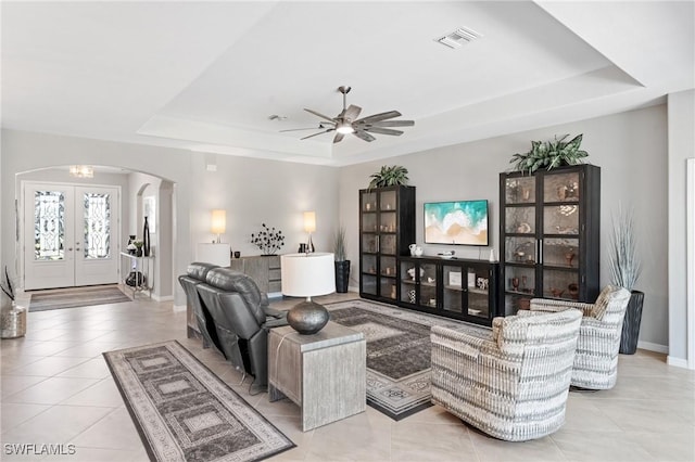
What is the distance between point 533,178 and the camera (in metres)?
5.15

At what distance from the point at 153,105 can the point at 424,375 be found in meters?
3.96

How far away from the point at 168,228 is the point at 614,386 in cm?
742

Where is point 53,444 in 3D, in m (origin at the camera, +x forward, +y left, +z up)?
(2.62, 1.90, -1.38)

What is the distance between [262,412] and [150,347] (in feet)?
7.47

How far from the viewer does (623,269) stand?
437 centimetres

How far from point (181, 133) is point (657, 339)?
6.72 m

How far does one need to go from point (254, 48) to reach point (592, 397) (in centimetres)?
415

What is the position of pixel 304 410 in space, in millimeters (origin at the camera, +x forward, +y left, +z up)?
(2771, 294, -1233)

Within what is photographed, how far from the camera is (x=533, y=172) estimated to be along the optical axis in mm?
5113

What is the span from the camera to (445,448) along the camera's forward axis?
256 centimetres

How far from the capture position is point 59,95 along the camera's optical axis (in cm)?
401

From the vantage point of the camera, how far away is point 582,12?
2.55 m

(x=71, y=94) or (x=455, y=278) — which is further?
(x=455, y=278)

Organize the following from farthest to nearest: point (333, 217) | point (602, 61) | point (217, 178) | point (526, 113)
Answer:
point (333, 217), point (217, 178), point (526, 113), point (602, 61)

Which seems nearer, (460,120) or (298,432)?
(298,432)

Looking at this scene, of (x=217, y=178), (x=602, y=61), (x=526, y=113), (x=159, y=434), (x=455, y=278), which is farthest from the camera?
(x=217, y=178)

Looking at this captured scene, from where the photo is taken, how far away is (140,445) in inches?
102

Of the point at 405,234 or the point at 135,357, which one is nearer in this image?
the point at 135,357

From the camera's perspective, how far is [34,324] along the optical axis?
5742 mm

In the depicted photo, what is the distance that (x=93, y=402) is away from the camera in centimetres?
323

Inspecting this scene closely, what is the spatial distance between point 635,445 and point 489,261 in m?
3.19

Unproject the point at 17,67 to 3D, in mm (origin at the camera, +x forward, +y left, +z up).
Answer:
(3271, 2669, 1323)
